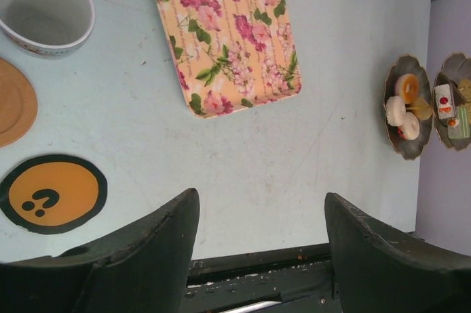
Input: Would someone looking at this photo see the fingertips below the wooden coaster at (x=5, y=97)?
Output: yes
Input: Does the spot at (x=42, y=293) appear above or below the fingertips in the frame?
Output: below
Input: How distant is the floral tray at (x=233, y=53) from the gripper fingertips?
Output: approximately 32.8 cm
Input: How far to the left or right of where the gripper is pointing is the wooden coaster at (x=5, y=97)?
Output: 23.7 cm to the left
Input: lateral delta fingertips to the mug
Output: 20.8 cm to the left
